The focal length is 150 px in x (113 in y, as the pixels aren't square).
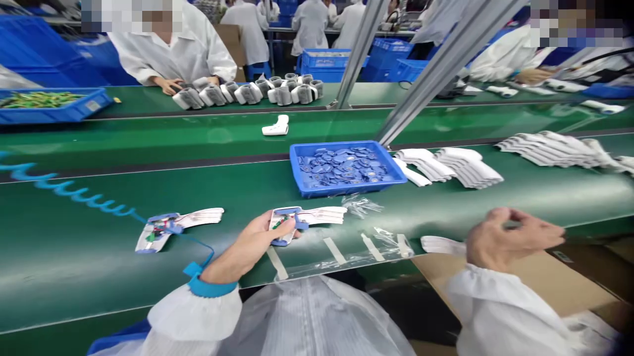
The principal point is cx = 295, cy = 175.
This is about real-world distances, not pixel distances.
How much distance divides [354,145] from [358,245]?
1.061 ft

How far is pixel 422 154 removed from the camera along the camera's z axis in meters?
0.45

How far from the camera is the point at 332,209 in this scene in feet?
0.96

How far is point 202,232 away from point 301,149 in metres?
0.34

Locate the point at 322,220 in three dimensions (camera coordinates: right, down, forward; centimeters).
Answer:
(5.1, 11.2, 29.2)

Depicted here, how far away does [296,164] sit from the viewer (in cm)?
36.2

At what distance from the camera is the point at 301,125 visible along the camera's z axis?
82.5 centimetres

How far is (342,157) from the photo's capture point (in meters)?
0.42

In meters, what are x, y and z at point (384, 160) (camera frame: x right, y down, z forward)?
(0.226, -0.051, 0.394)

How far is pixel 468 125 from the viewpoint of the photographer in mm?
1530

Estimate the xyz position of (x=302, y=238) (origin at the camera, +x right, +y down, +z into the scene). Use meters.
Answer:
(0.014, 0.178, 0.327)

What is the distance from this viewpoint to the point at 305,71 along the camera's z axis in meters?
1.57

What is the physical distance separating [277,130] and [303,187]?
12.59 inches

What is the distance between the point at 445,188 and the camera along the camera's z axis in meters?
0.42

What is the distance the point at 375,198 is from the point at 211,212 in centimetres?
38.8

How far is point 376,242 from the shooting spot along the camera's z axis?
0.32 metres
